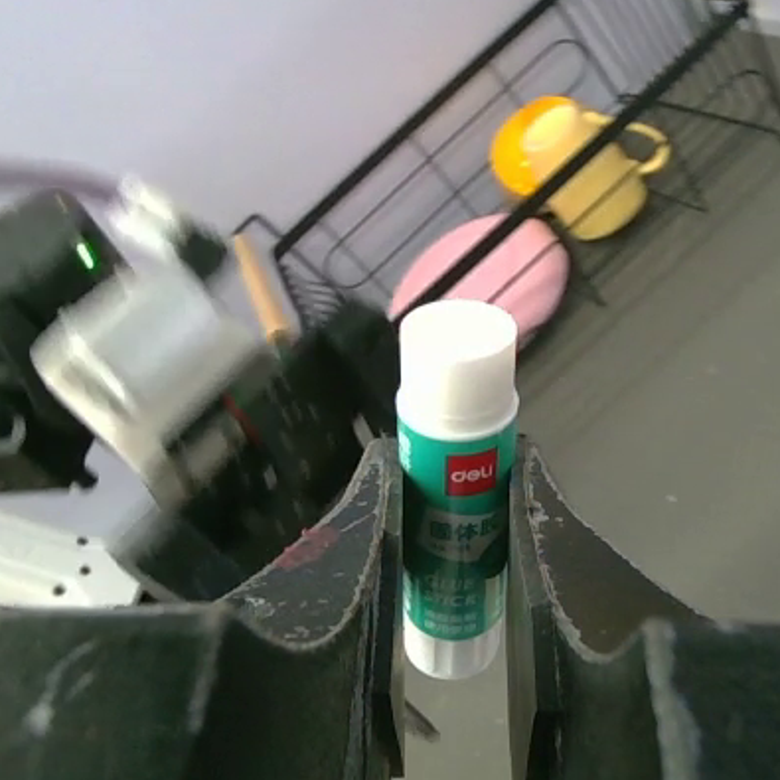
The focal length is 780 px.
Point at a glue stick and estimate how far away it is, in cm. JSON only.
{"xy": [459, 399], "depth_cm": 11.3}
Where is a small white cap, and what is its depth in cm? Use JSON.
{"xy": [459, 344], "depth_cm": 11.1}
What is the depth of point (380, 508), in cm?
11.3
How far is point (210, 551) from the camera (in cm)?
25.3
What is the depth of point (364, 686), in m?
0.087
